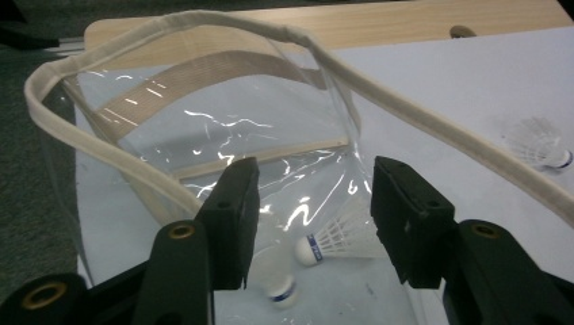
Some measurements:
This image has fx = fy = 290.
the spot at pixel x=136, y=211 depth value:
11 in
depth of the spot at pixel x=551, y=102:
16 in
nearer of the spot at pixel x=261, y=271 and the spot at pixel x=146, y=34:
The spot at pixel x=146, y=34
the spot at pixel x=530, y=226 depth from viewpoint:
13 in
closer one (the spot at pixel x=391, y=190, the spot at pixel x=553, y=14):
The spot at pixel x=391, y=190
